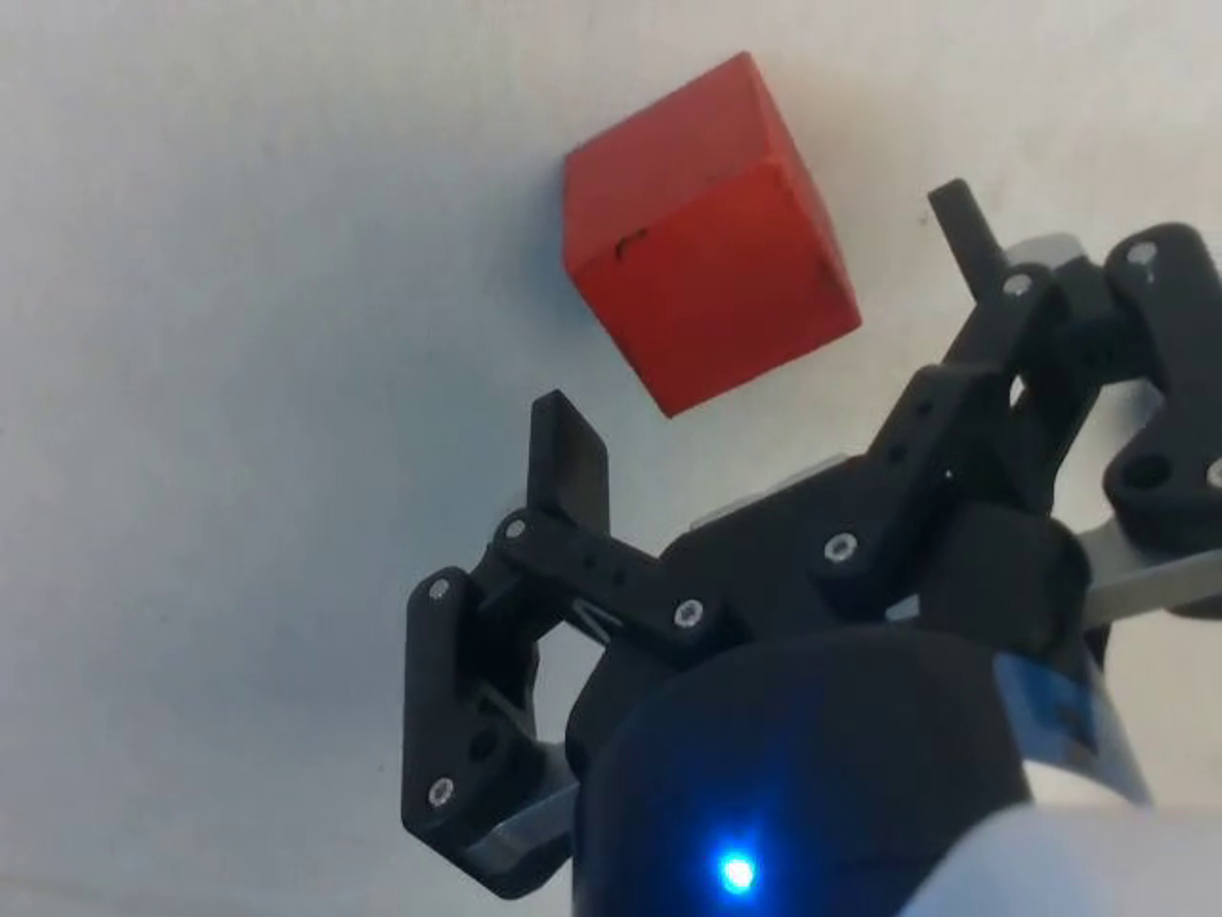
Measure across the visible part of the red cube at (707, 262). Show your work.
True span ≈ 6.8 cm
Edges: (634, 115), (763, 373)
Span in pixels = √((763 − 634)² + (373 − 115)²) = 288 px
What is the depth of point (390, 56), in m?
0.27
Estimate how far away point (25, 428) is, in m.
0.33
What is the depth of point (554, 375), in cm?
32.4
